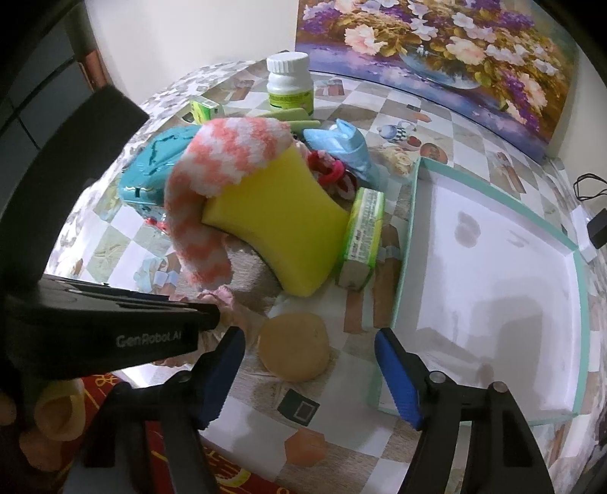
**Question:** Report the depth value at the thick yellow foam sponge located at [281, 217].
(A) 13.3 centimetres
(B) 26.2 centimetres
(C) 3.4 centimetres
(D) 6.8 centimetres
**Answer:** (A)

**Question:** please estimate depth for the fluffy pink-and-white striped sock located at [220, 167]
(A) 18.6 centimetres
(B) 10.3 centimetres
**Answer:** (B)

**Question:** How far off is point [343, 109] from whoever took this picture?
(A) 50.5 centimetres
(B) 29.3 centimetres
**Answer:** (B)

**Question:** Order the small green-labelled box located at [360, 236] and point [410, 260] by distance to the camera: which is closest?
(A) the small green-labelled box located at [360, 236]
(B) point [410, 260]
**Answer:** (A)

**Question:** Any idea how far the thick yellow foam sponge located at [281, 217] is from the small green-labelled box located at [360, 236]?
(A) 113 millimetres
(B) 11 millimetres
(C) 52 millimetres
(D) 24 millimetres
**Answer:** (C)

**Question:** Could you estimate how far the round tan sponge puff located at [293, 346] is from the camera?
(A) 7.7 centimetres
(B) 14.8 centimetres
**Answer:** (B)

